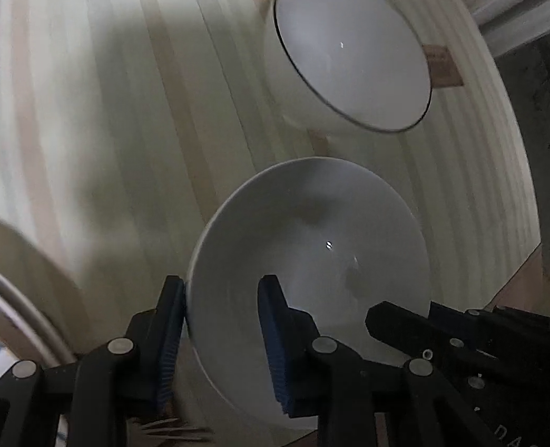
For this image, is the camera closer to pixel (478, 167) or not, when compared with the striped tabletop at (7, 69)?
no
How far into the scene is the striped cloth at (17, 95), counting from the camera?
14.1cm
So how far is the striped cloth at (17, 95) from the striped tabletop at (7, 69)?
2.4cm
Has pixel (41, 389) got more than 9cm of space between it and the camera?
no
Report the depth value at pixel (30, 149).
14.7cm
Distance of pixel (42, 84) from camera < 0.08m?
no
